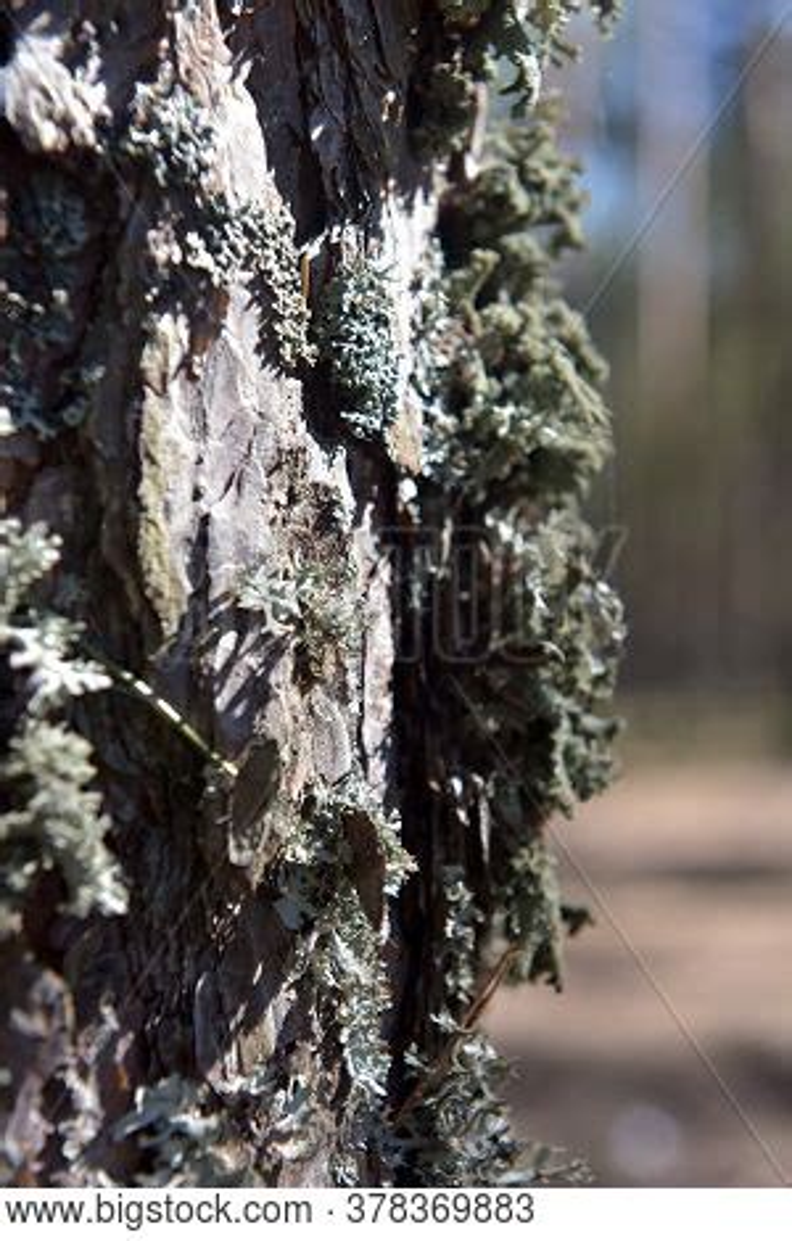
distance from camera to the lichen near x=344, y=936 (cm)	54
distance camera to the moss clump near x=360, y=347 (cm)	55
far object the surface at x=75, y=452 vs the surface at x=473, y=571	surface at x=473, y=571
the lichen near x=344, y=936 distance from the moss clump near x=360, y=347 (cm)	14
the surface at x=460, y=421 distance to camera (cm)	61
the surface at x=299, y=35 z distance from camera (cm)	54
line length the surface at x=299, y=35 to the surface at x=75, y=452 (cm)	11
